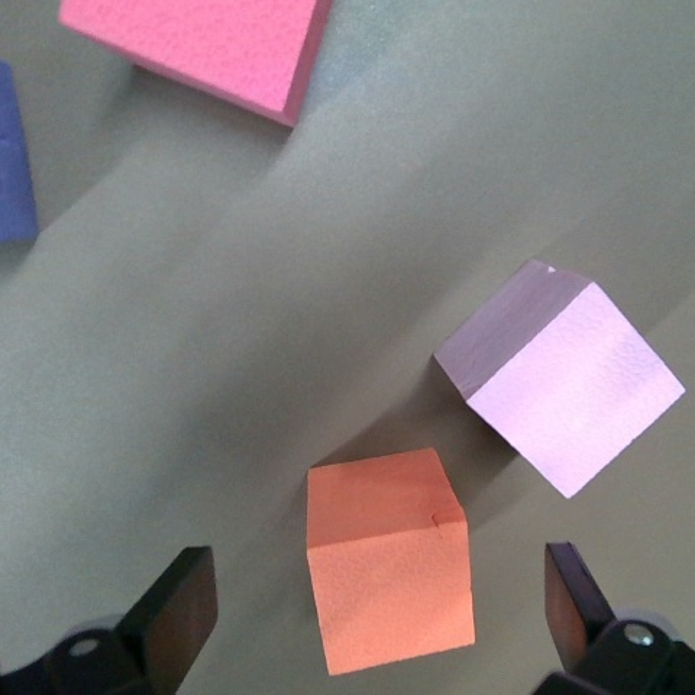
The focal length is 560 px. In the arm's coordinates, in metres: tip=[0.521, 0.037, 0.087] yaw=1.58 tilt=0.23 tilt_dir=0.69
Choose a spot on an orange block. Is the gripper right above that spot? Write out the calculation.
Orange block: pixel (388, 550)
Where the gripper would land: (362, 423)
Offset right in the picture ≈ 0.005 m
Offset up in the picture ≈ -0.024 m
Picture right, in the arm's axes = (cos(yaw), sin(yaw)) = (cos(1.58), sin(1.58)) = (-0.009, 1.000)
Picture up, in the arm's axes = (-sin(yaw), cos(yaw)) = (-1.000, -0.009)
Move = offset right * picture right + offset up * picture up = 0.005 * (-0.009, 1.000) + (-0.024) * (-1.000, -0.009) = (0.024, 0.005) m
Goal = tip + move = (0.521, 0.037) + (0.024, 0.005) = (0.545, 0.042) m
Length of the move = sqrt(0.024^2 + 0.005^2) = 0.025 m
Lined up (within 0.02 m)? 0.025 >= 0.02, so no
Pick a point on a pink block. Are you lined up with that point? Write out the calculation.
Pink block: pixel (549, 362)
Where the gripper would land: (362, 423)
Offset right in the picture ≈ 0.062 m
Offset up in the picture ≈ 0.044 m
Picture right, in the arm's axes = (cos(yaw), sin(yaw)) = (cos(1.58), sin(1.58)) = (-0.009, 1.000)
Picture up, in the arm's axes = (-sin(yaw), cos(yaw)) = (-1.000, -0.009)
Move = offset right * picture right + offset up * picture up = 0.062 * (-0.009, 1.000) + 0.044 * (-1.000, -0.009) = (-0.045, 0.062) m
Goal = tip + move = (0.521, 0.037) + (-0.045, 0.062) = (0.476, 0.099) m
Length of the move = sqrt((-0.045)^2 + 0.062^2) = 0.077 m
Lined up (within 0.02 m)? 0.077 >= 0.02, so no
